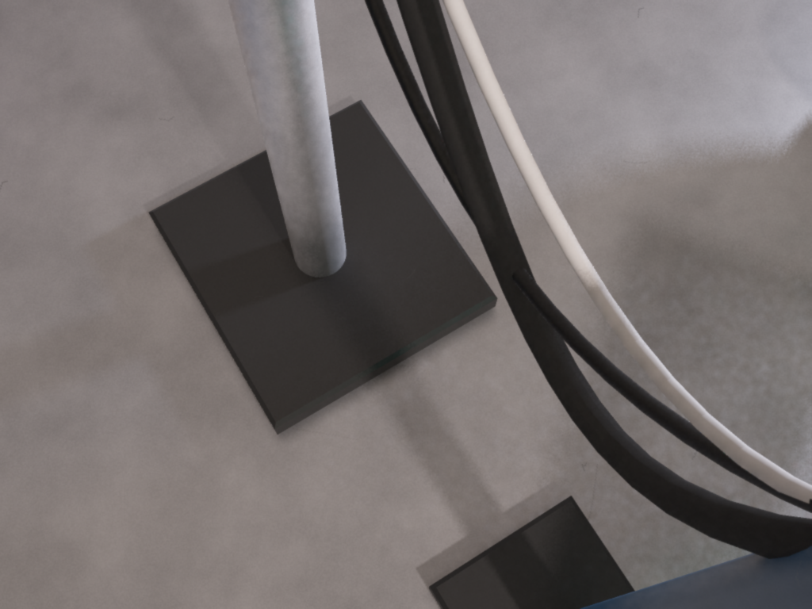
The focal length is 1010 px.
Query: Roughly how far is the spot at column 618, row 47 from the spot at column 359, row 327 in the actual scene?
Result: Close to 205mm.
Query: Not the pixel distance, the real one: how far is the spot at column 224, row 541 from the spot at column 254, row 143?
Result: Close to 194mm.
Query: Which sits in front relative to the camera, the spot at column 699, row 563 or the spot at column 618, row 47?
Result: That would be the spot at column 699, row 563.
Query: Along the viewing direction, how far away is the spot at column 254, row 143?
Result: Roughly 503mm from the viewpoint.
